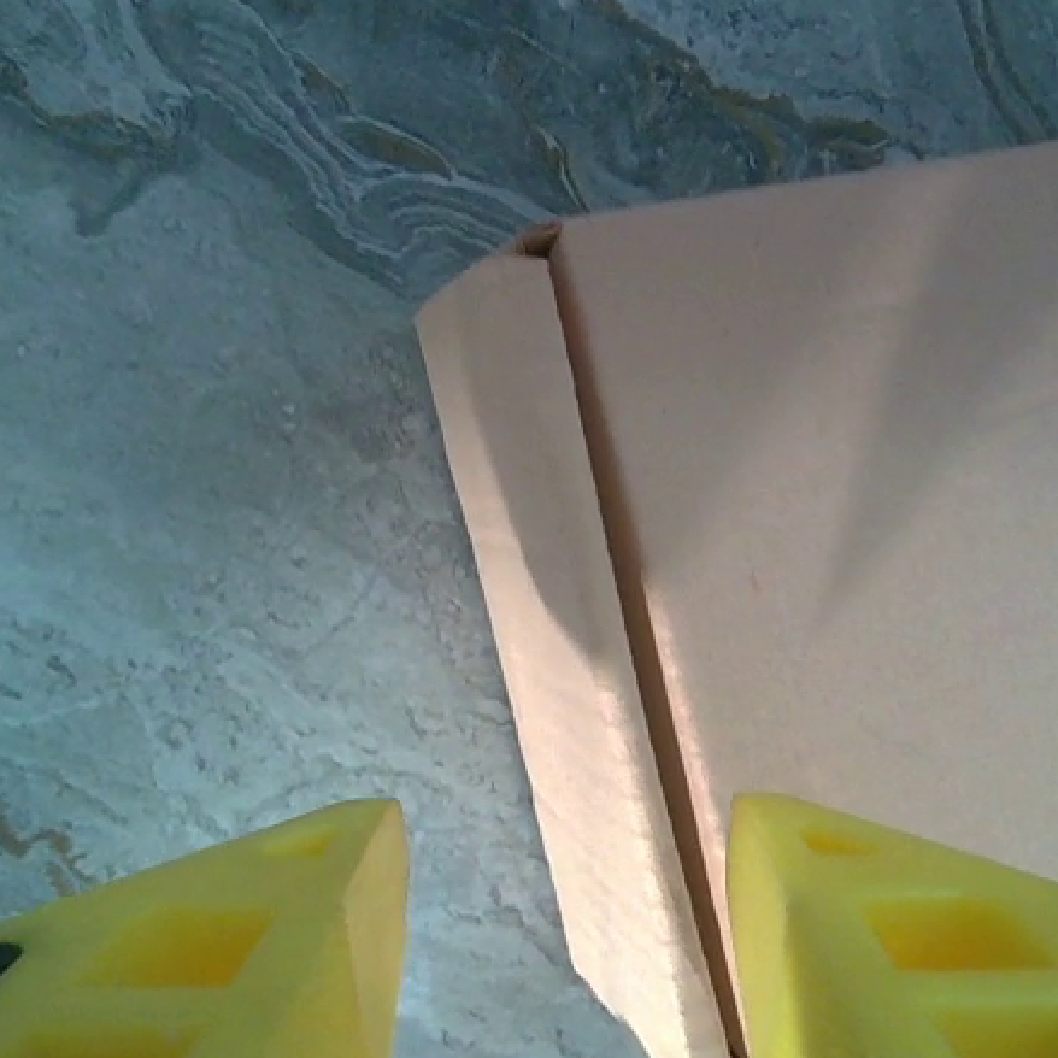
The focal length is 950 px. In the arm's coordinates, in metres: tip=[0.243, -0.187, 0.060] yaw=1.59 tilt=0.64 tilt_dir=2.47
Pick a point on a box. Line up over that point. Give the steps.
Box: pixel (883, 490)
Going straight down, the gripper lands at: (421, 749)
Gap right in the image ≈ 0.042 m
Gap up in the image ≈ 0.035 m
Image right, in the arm's axes = (cos(yaw), sin(yaw)) = (cos(1.59), sin(1.59)) = (-0.019, 1.000)
Image up, in the arm's axes = (-sin(yaw), cos(yaw)) = (-1.000, -0.019)
Move = gap right × image right + gap up × image up = 0.042 × (-0.019, 1.000) + 0.035 × (-1.000, -0.019) = (-0.036, 0.041) m
New position = tip + move = (0.243, -0.187) + (-0.036, 0.041) = (0.207, -0.146) m
Distance to move = √((-0.036)² + 0.041²) = 0.055 m
Lined up before the move (within 0.02 m)? 0.055 ≥ 0.02, so no
